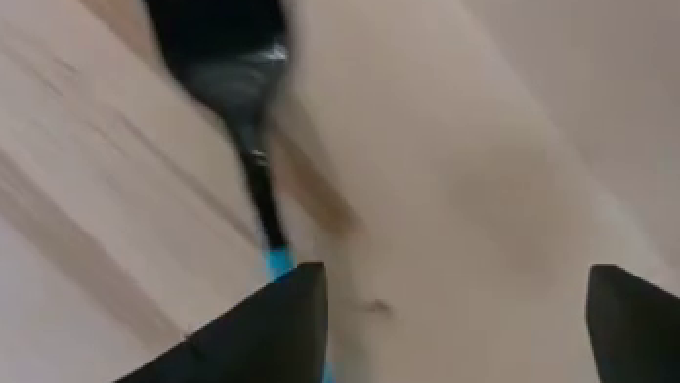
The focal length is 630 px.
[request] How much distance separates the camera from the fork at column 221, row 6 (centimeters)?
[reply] ~12 cm.
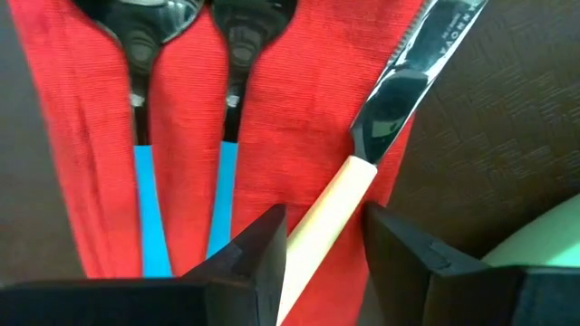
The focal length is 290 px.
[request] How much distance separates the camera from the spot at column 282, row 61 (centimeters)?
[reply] ~9 cm.
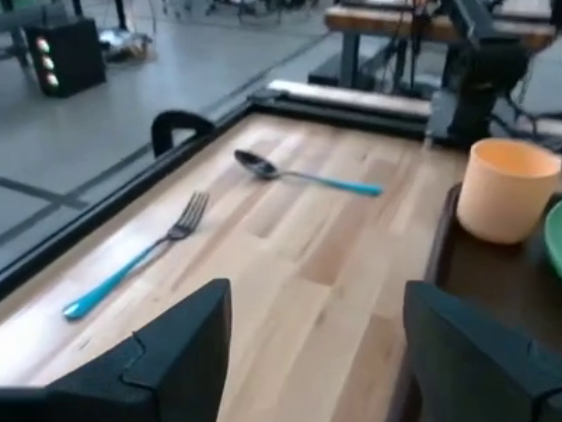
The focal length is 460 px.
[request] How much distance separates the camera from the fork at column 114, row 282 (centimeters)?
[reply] ~44 cm.
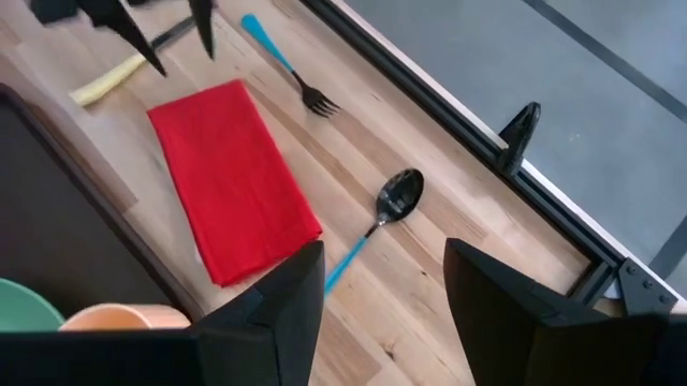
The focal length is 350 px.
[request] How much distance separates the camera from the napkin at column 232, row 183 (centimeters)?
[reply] ~38 cm.
